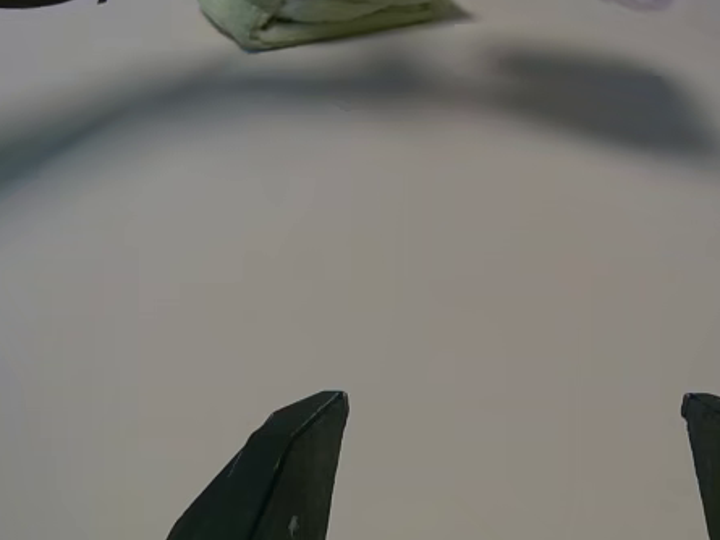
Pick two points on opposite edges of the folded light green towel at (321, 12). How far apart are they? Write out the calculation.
Physical size ~ 18.5 cm
Opposite edges: (203, 12), (447, 12)
Size in pixels = 447 - 203 = 244 px
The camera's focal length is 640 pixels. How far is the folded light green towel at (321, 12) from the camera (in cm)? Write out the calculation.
Depth = focal length * physical size / size in pixels = 640 * 18.5 / 244 = 48.5 cm
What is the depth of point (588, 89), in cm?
41.9
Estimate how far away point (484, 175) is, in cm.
33.3
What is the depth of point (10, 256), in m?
0.266
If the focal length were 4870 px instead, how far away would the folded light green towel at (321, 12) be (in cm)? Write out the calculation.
Depth = focal length * physical size / size in pixels = 4870 * 18.5 / 244 = 369.2 cm
